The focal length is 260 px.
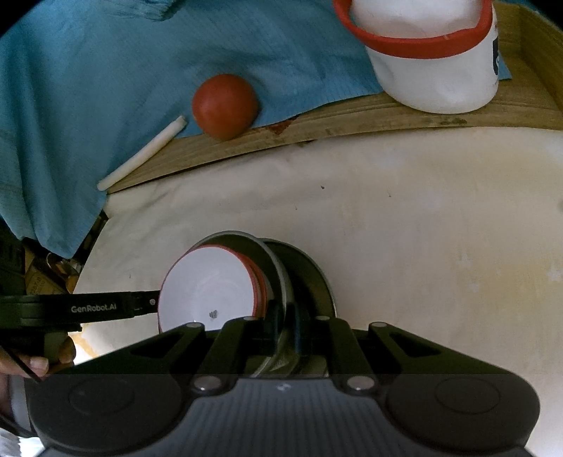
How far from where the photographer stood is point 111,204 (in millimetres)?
431

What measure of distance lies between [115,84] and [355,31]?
0.32 m

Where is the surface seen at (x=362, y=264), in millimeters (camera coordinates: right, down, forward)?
(66, 16, 209)

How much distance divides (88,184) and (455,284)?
0.56 metres

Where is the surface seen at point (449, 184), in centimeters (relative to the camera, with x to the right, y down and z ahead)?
(14.5, -5.3, 18.7)

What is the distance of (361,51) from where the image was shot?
19.4 cm

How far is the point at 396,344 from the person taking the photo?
0.07 m

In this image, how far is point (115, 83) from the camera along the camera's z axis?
0.25 m

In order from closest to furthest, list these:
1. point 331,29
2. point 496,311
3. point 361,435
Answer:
point 361,435
point 496,311
point 331,29

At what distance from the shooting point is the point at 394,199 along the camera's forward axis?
216mm

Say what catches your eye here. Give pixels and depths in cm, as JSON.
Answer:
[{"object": "white red-rimmed container", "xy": [436, 59], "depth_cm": 10.7}, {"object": "white stick", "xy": [140, 155], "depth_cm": 34.1}, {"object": "red tomato", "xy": [226, 104], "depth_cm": 22.1}, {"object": "wooden board", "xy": [316, 120], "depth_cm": 21.7}]

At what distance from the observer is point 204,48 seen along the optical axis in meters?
0.20

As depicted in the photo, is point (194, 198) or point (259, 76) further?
point (194, 198)

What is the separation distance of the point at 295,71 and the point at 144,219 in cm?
33.4

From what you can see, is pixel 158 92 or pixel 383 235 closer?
pixel 383 235

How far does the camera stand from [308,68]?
21.8 centimetres

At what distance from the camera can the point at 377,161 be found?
0.738ft

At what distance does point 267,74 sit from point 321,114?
7.8 cm
